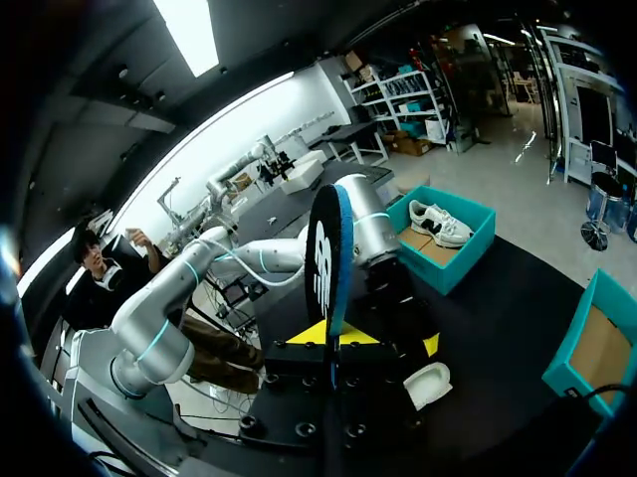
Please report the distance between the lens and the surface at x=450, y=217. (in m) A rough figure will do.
around 0.7 metres

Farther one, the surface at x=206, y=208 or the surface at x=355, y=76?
the surface at x=355, y=76

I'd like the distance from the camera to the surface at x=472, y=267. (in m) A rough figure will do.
around 0.6 metres

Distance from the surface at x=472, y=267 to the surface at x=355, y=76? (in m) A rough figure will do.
around 5.1 metres

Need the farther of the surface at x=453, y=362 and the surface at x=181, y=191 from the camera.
the surface at x=181, y=191

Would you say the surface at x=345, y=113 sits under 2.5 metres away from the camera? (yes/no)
no

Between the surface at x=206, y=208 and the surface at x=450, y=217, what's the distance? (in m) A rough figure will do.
around 1.7 metres

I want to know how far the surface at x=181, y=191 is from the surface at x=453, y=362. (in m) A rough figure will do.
around 5.2 metres

